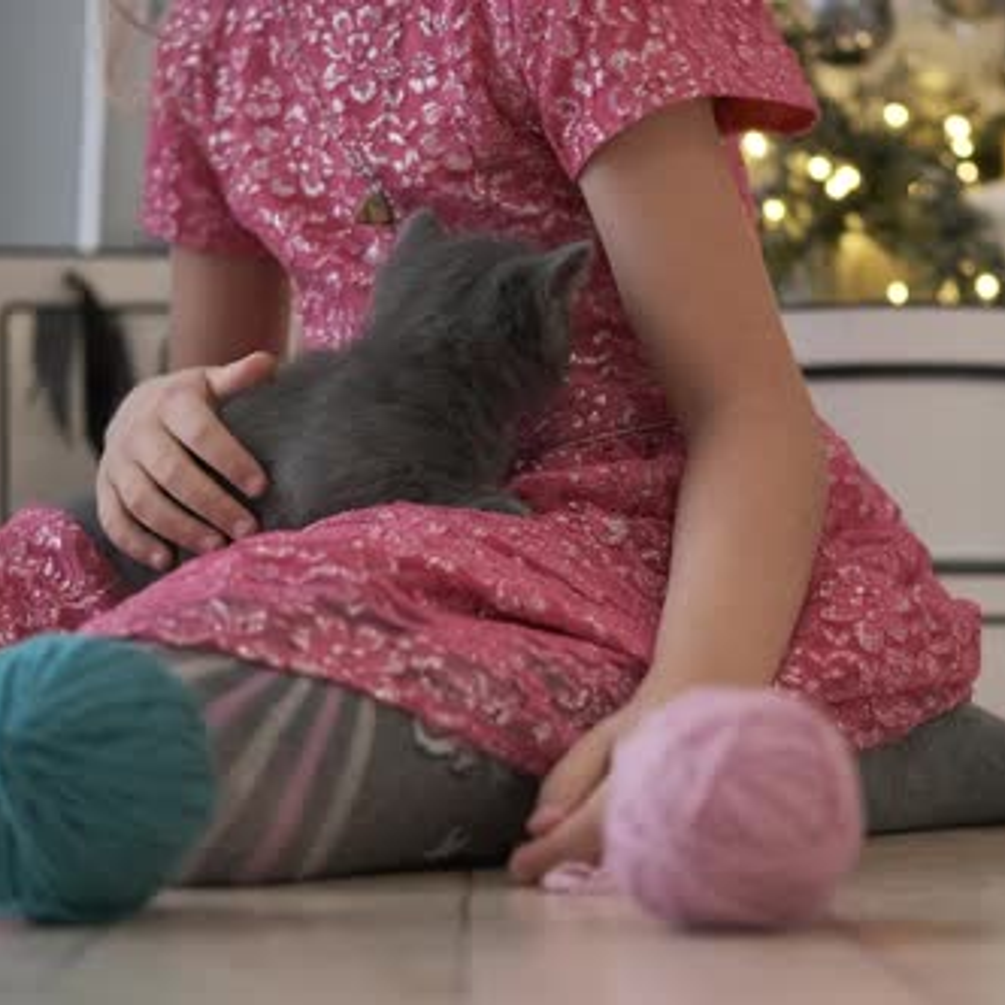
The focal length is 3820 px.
camera depth of the pink yarn ball at pixel (734, 809) ... 1.70 m
Distance (the white round gift box at pixel (955, 419), the pink yarn ball at pixel (734, 809)) ... 1.11 m
breadth of the pink yarn ball at pixel (734, 809) ... 0.11 m
